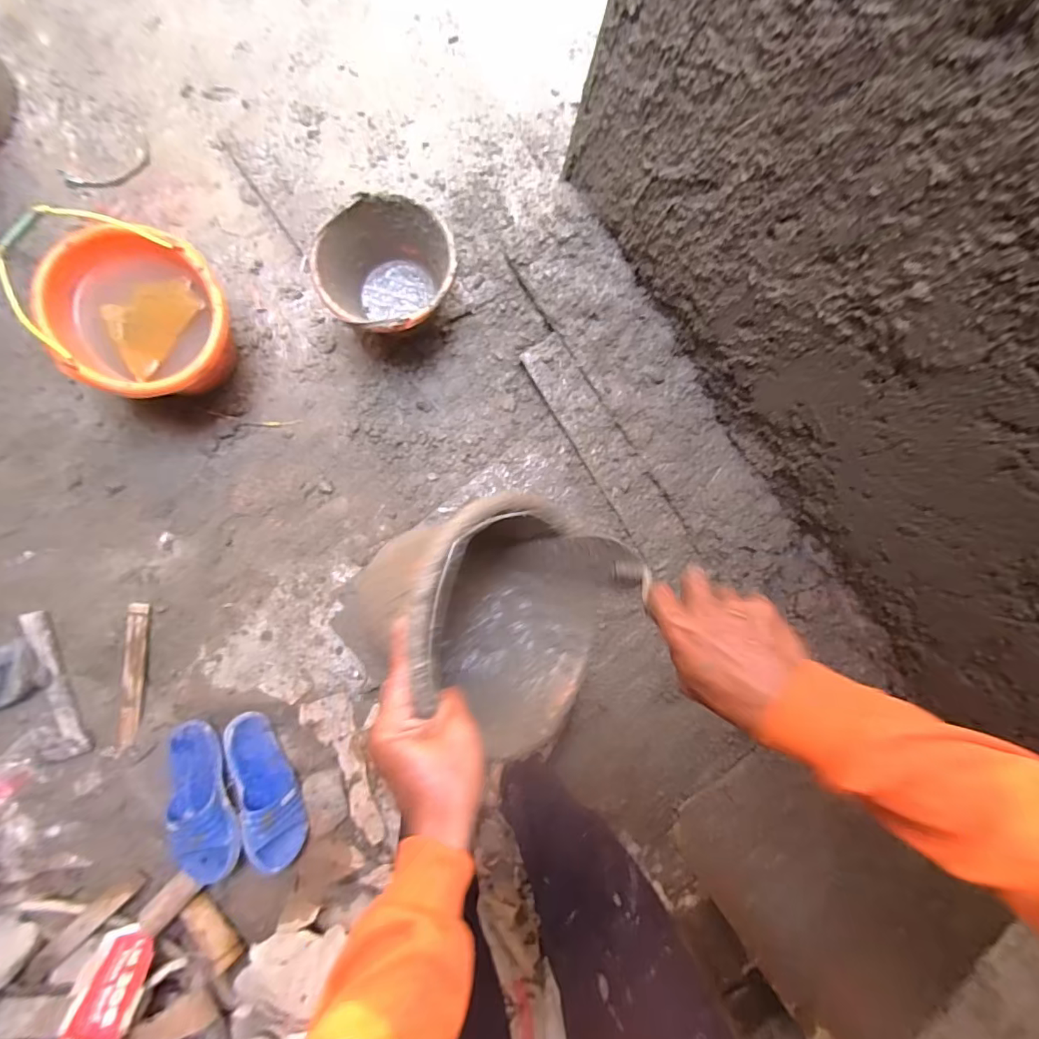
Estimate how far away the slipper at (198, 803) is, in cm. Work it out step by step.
Edge pixels: (180, 725), (213, 884)
Physical size across the view: about 31.3 cm
Size in the image = sqrt((213 - 180)^2 + (884 - 725)^2) = 162 px
Focal length: about 490 px
Distance = focal length * physical size / size in the image = 490 * 31.3 / 162 = 94.7 cm
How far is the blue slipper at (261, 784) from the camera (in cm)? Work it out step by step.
Edge pixels: (247, 712), (280, 872)
Physical size across the view: about 32.2 cm
Size in the image = sqrt((280 - 247)^2 + (872 - 712)^2) = 163 px
Distance = focal length * physical size / size in the image = 490 * 32.2 / 163 = 96.8 cm
